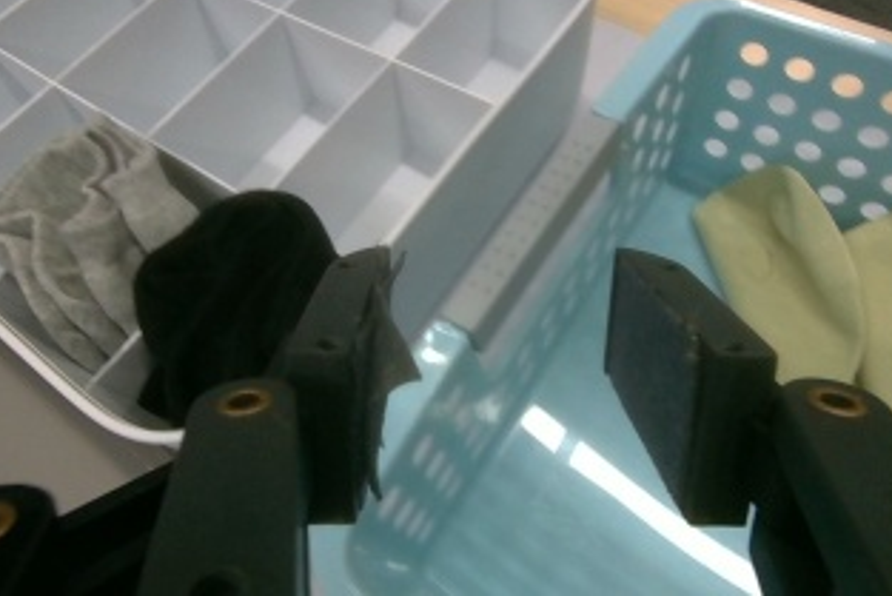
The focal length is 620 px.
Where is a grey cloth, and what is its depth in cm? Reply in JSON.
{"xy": [86, 209], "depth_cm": 20.2}
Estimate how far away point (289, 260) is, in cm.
17.8
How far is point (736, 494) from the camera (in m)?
0.072
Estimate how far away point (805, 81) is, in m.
0.203
